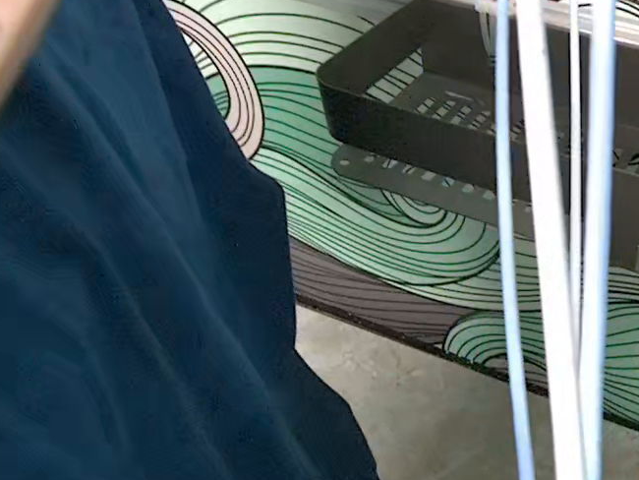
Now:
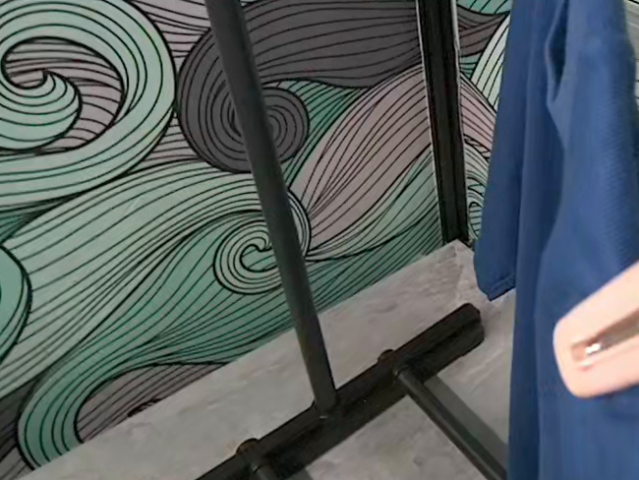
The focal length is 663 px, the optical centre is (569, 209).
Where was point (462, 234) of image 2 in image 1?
hidden
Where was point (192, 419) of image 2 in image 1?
out of view
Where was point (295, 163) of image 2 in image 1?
out of view
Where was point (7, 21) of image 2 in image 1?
out of view
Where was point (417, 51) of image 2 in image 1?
hidden
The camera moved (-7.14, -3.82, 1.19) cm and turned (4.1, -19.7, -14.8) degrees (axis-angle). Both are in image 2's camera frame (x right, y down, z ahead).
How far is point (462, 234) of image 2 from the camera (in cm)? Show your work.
Same point in image 1: hidden, so can't triangulate
Depth ≈ 97.7 cm
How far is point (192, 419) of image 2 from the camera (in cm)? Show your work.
Same point in image 1: out of view, so can't triangulate
Depth ≈ 70.1 cm
